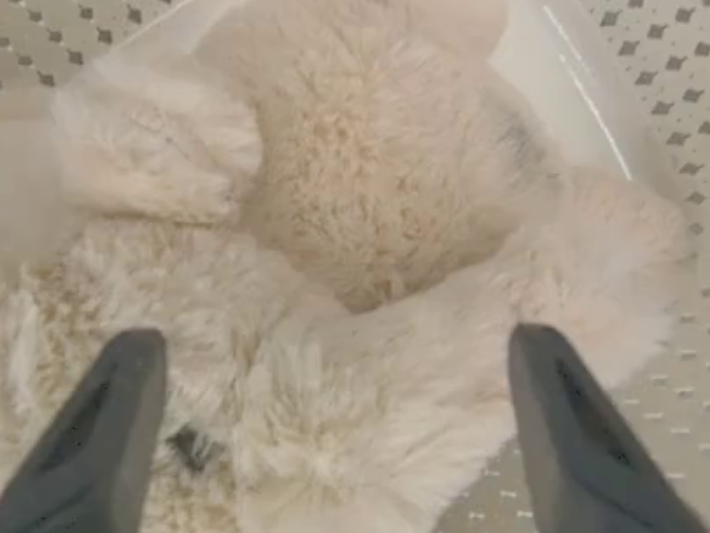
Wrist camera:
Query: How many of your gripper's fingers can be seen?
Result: Two fingers
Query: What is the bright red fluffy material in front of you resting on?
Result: The fluffy material is cream-coloured, not bright red, and it rests partly on clear plastic over a perforated surface.
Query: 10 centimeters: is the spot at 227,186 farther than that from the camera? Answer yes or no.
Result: Yes
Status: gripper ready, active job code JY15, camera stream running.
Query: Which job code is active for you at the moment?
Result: The active job code is JY15.
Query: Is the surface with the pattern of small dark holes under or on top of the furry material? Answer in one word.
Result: Under
